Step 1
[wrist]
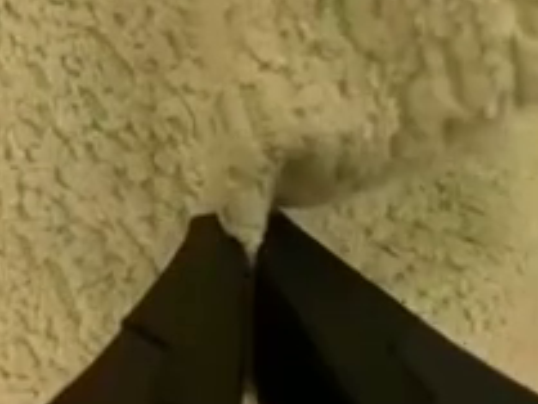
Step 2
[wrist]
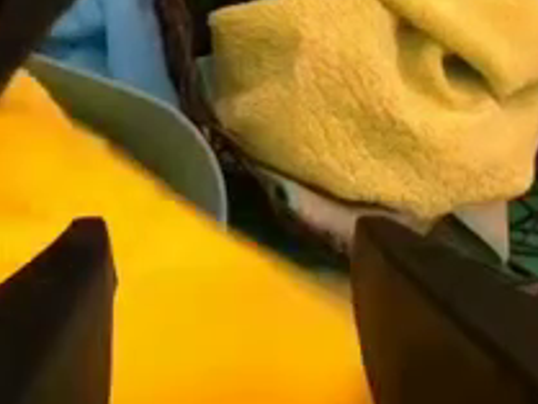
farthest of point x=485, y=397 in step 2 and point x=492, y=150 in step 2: Point x=492, y=150 in step 2
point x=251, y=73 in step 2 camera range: 402 millimeters
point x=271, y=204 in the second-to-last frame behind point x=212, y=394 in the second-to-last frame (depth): 53 millimeters
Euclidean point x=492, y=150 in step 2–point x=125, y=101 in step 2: 184 millimeters
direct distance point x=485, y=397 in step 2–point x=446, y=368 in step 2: 7 millimeters
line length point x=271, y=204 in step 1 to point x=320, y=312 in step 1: 39 millimeters
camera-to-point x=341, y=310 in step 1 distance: 80 millimeters
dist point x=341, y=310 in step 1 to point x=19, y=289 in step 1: 69 millimeters
